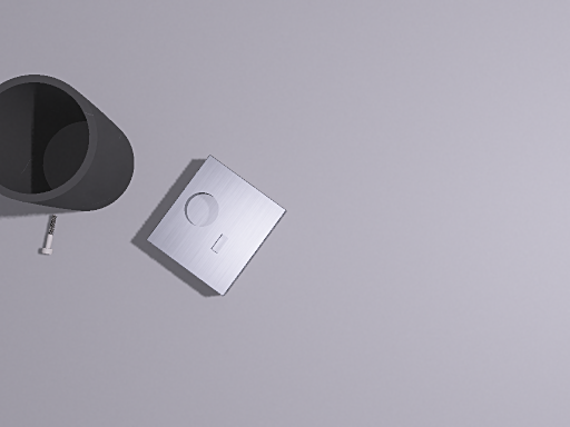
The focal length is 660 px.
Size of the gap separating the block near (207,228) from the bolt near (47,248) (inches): 2.7
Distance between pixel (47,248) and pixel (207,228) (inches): 4.6
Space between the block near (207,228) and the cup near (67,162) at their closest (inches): 1.4
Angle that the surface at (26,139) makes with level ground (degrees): 89
